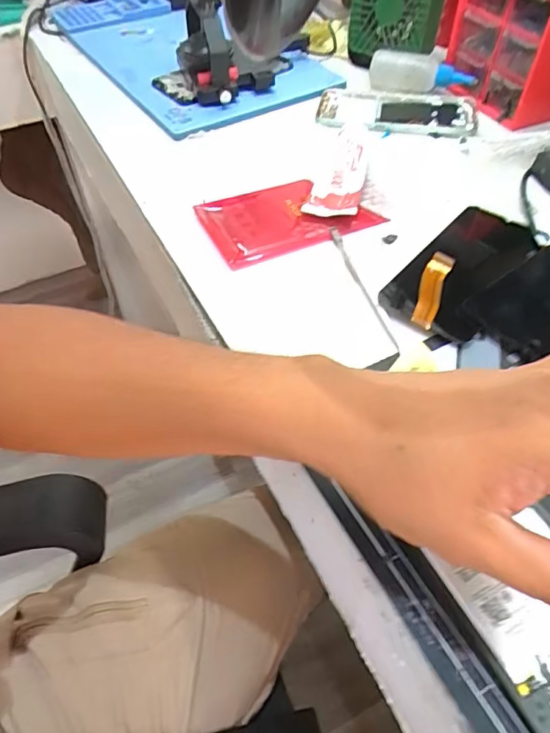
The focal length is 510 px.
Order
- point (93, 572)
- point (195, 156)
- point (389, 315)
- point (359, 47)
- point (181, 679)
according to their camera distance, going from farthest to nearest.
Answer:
point (359, 47), point (195, 156), point (93, 572), point (181, 679), point (389, 315)

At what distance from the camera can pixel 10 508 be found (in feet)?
1.365

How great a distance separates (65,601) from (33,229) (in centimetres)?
110.2

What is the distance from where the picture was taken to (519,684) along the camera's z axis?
0.221 m

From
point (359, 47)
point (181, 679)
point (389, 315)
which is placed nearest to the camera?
point (389, 315)

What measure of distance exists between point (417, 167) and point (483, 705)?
426 mm

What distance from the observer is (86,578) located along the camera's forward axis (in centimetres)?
44.4

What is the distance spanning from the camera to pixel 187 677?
1.345 ft

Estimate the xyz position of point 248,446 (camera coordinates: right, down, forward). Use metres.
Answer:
(-0.012, 0.037, 0.238)

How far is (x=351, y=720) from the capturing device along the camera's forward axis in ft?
2.824

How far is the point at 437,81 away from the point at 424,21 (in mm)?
69

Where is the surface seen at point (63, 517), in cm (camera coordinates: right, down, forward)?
(-17.5, 12.5, 42.5)

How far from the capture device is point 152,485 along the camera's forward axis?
1144mm

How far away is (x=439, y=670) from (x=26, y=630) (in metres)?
0.321

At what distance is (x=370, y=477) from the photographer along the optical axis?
0.193 m

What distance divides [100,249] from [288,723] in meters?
0.836

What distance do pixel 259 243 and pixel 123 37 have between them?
16.75 inches

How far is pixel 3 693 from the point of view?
36.6cm

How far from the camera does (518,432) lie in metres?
0.164

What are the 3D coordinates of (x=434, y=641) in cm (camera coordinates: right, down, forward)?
(7.4, 12.7, 23.7)

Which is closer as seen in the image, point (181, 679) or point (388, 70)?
point (181, 679)

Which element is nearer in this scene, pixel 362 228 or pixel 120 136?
pixel 362 228

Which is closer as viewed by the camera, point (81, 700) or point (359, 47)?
point (81, 700)
